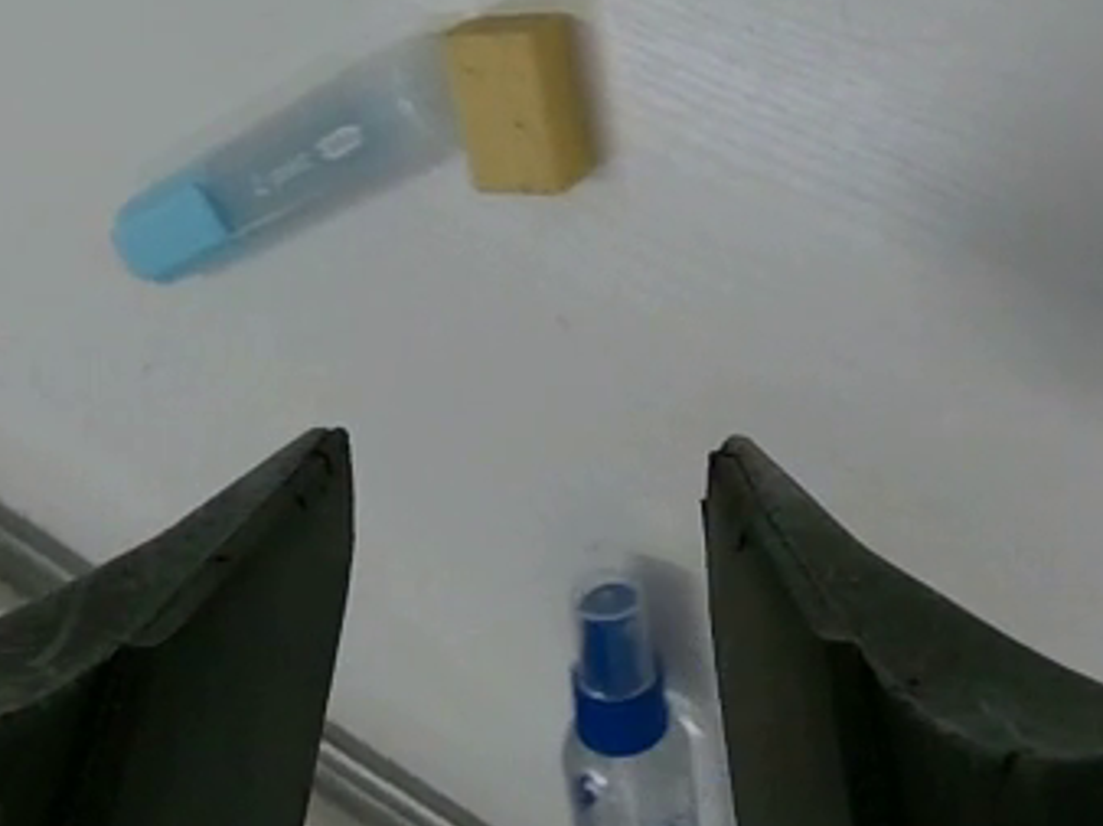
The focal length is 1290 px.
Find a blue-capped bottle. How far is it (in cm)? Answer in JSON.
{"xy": [628, 746], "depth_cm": 29.6}
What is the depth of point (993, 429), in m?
0.234
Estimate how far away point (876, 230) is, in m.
0.227
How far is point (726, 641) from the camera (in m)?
0.125
